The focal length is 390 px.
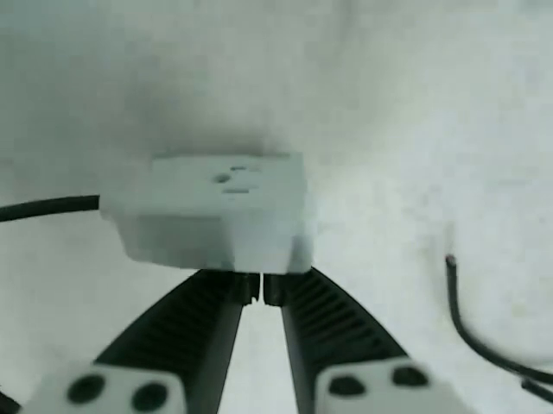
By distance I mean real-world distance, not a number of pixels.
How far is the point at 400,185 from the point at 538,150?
0.137 ft

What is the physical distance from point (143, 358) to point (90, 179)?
0.073 metres

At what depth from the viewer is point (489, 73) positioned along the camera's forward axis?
109 mm

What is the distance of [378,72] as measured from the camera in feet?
0.363

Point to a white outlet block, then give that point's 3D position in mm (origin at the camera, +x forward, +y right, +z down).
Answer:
(216, 212), at (97, -14, 3)

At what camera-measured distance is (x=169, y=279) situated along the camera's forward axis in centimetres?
15.8

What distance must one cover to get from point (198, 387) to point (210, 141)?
72mm

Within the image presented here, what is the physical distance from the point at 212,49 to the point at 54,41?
45 mm

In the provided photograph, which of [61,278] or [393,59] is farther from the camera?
[61,278]

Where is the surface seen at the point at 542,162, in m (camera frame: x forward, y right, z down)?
(0.123, 0.085, -0.012)

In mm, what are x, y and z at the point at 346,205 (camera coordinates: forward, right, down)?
(135, 26, 1)

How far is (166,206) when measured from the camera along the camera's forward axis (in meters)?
0.095

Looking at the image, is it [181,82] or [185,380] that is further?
[181,82]

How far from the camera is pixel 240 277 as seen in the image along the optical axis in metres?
0.120

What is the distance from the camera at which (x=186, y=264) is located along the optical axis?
105 mm

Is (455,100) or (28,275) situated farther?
(28,275)

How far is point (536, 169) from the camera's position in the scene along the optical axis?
124 mm

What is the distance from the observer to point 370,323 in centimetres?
9.6
